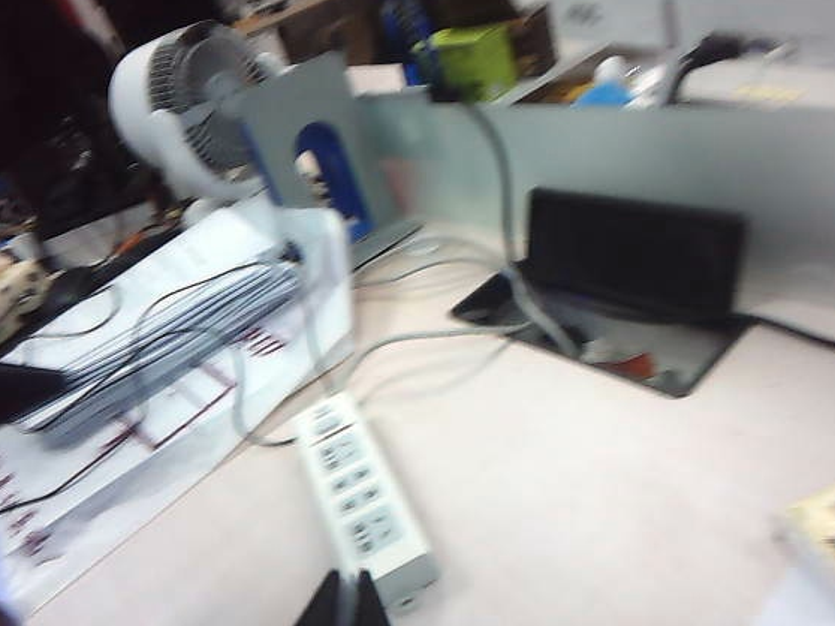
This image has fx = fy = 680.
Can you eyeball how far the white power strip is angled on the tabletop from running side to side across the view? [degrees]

68

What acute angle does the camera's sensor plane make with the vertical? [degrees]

32

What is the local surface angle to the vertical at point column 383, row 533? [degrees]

89

